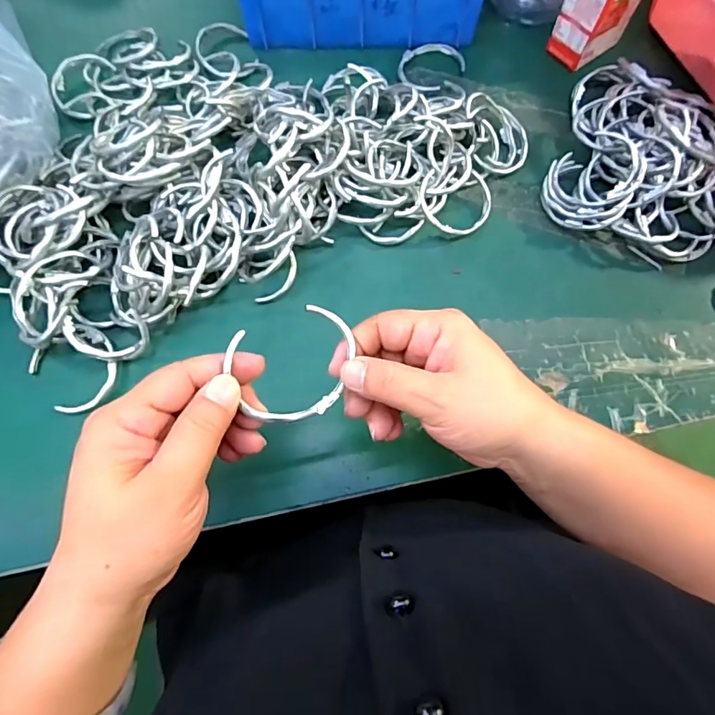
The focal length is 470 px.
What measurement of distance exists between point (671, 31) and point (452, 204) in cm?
28.8

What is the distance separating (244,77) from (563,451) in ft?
1.369

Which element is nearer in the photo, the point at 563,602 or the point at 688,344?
the point at 563,602

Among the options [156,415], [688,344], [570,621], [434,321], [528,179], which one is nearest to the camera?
[570,621]

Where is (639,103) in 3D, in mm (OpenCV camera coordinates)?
(247, -223, 382)

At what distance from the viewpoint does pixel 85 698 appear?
0.213 meters

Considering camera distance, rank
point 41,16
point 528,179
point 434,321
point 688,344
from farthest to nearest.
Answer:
point 41,16 → point 528,179 → point 688,344 → point 434,321

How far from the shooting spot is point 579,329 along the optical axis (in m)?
0.356

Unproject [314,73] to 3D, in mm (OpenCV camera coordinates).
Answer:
(-41, -272, 426)

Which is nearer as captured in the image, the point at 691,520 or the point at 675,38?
the point at 691,520

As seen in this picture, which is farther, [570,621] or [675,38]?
[675,38]

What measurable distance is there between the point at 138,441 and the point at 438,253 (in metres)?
0.261

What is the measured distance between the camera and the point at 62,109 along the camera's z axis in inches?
16.07

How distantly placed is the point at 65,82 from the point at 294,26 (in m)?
0.216

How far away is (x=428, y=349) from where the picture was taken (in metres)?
0.241

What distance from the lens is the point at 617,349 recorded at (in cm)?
35.1

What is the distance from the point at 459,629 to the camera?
0.189 metres

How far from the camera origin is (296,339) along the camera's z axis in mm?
350

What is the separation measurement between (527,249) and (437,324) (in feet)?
0.593

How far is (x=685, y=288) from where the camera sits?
0.364 meters

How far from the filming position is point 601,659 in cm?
17.5

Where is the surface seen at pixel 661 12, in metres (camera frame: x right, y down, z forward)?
(0.295, -0.334, 0.414)

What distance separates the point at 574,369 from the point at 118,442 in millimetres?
299
